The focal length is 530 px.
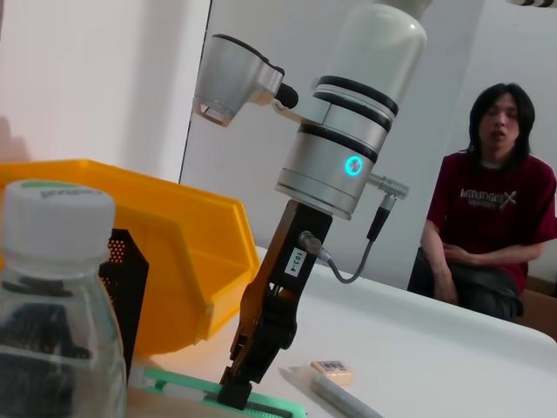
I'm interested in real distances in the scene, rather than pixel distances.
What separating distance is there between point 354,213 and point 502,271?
139.0 cm

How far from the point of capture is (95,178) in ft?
1.804

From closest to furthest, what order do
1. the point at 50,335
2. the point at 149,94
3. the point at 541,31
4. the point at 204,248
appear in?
the point at 50,335 → the point at 204,248 → the point at 149,94 → the point at 541,31

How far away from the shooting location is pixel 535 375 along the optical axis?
58.3cm

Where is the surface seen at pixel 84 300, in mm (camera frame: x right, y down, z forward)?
(-59, 28, 169)

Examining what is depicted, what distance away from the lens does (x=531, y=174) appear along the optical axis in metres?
2.028

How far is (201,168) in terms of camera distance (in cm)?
88.7

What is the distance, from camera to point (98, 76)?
2.081 feet

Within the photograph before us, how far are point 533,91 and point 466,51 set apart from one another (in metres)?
1.984

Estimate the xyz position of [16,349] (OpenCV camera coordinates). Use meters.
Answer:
(-0.075, 0.041, 0.158)

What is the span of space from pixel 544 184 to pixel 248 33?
5.203 feet

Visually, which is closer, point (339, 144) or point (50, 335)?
point (50, 335)

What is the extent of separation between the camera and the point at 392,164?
32.07 inches

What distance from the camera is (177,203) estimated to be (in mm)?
528

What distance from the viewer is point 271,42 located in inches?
32.69

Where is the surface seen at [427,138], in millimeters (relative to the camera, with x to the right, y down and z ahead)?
(232, -111, 799)

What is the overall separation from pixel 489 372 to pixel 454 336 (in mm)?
83

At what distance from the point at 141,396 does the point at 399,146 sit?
22.29 inches

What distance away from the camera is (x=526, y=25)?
8.040 feet

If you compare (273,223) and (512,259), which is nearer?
(273,223)

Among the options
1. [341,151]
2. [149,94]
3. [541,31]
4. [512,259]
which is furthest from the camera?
[541,31]

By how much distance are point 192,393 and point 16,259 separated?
0.260 m
